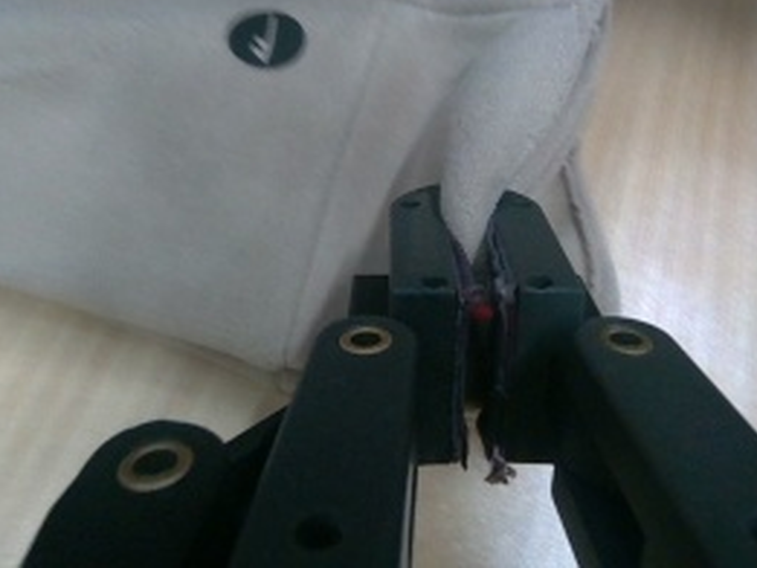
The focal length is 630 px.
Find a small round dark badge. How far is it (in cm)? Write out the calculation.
Location: (265, 36)
Edge pixels: (230, 40), (303, 40)
Size in pixels = 303 - 230 = 73 px
True size ≈ 1.9 cm
Depth = focal length * true size / size in pixels = 630 * 1.9 / 73 = 16.4 cm
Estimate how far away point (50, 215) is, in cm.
12.9
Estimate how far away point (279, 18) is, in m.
0.16
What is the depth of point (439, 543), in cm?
11.4
